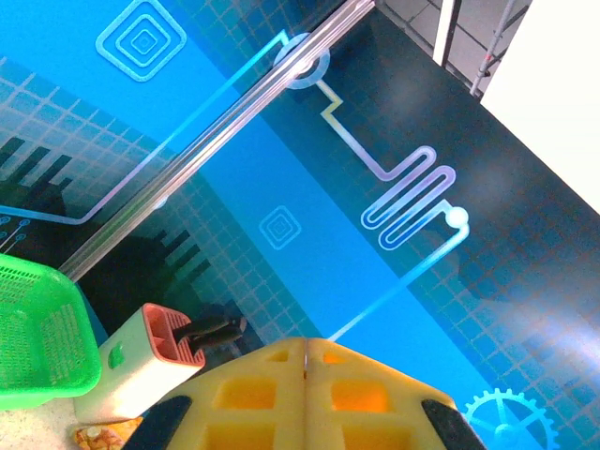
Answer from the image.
The point at (505, 98) is at a depth of 2570 millimetres.
The depth of the point at (540, 330) is 631 millimetres.
The estimated depth of the point at (217, 243) from the camera is 811 millimetres.
The point at (277, 304) lies at roughly 762 millimetres from the camera.
From the viewpoint of this photo, the point at (427, 228) is 698 millimetres away.
